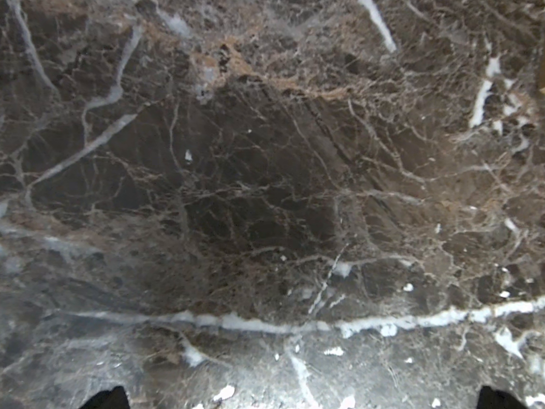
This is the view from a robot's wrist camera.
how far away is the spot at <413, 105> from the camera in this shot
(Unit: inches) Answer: Close to 6.5 inches.
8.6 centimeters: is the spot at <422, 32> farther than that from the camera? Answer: yes
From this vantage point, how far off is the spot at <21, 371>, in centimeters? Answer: I'd estimate 13.9 centimeters.
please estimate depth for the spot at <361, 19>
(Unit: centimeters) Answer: The spot at <361, 19> sits about 16.6 centimeters away.
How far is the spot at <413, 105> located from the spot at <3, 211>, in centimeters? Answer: It comes to 17.8 centimeters.
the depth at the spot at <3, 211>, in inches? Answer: Estimated at 5.6 inches.
